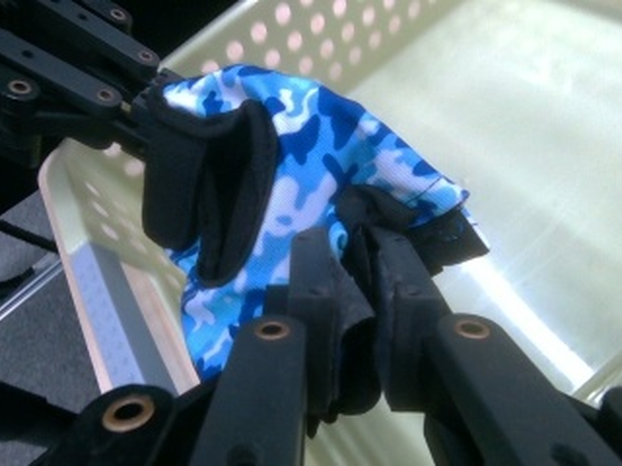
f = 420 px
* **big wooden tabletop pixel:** Not in view.
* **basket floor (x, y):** [566, 146]
